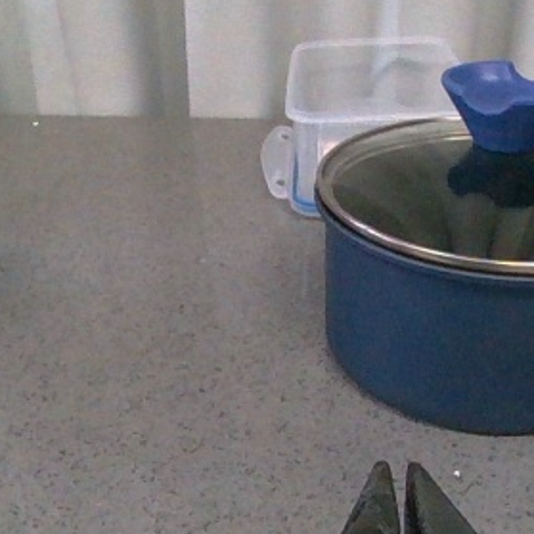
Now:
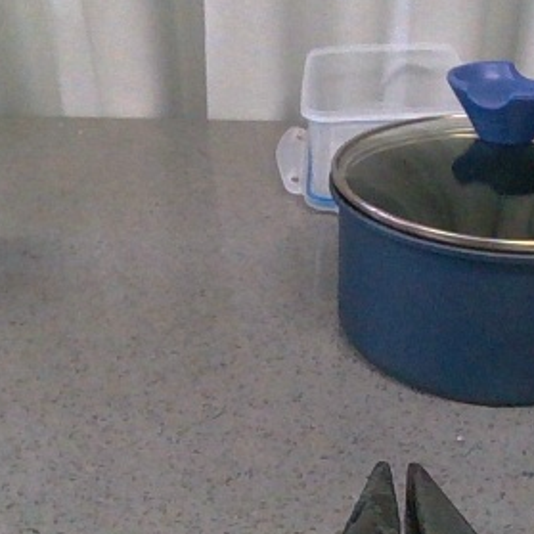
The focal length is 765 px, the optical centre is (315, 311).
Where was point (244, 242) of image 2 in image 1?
[226, 251]
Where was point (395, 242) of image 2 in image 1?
[386, 261]
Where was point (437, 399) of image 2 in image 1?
[432, 427]
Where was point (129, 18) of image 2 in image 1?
[105, 12]
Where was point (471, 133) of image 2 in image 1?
[467, 137]
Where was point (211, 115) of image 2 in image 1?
[193, 113]
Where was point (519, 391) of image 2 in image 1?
[521, 420]
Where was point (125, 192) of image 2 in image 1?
[101, 197]
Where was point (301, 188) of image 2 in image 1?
[287, 192]
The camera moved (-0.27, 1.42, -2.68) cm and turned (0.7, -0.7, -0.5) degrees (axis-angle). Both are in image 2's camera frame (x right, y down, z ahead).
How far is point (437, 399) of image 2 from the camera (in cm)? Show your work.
In image 1: (432, 427)
Lens distortion: small
Corrected for the turn = (432, 427) rotated by (-0.7, 0.7, 0.5) degrees = (441, 438)
Disparity in y = 438 − 399 = 39 px
Pixels from centre = 438 − 311 = 127 px
Depth = (focal length × move down − pixels from centre × move ahead) ÷ disparity = (765 × 1.42 − 127 × (-2.68)) ÷ 39 = (1086.3 − (-340.36)) ÷ 39 = 1426.66 ÷ 39 = 36.6 cm
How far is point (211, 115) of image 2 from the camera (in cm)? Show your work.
In image 1: (193, 113)
Lens distortion: small
Corrected for the turn = (193, 113) rotated by (-0.7, 0.7, 0.5) degrees = (205, 122)
Disparity in y = 122 − 115 = 7 px, too small to triangulate
Depth by eye ≈ 74.1 cm
